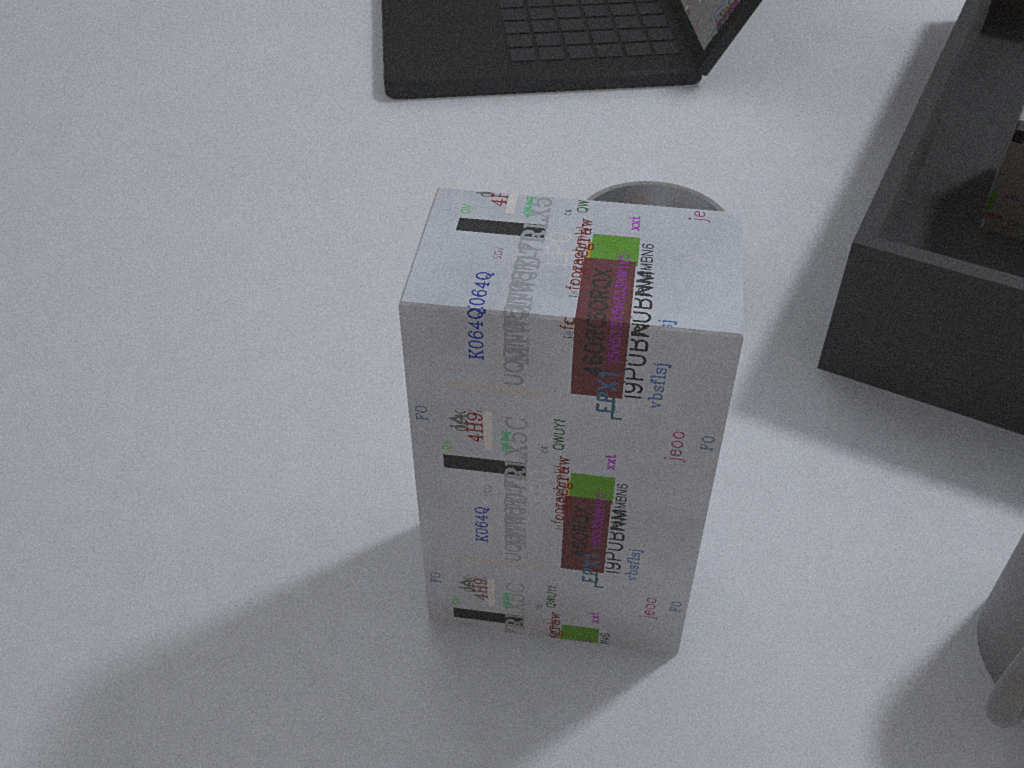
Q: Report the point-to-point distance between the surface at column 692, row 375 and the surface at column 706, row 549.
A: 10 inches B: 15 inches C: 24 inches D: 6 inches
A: D
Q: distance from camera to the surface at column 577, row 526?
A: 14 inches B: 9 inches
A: A
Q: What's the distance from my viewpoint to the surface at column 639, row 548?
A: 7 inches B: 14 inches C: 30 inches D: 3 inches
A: B
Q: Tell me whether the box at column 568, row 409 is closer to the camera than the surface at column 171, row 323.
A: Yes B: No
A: A
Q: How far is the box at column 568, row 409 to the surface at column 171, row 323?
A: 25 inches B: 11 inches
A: B
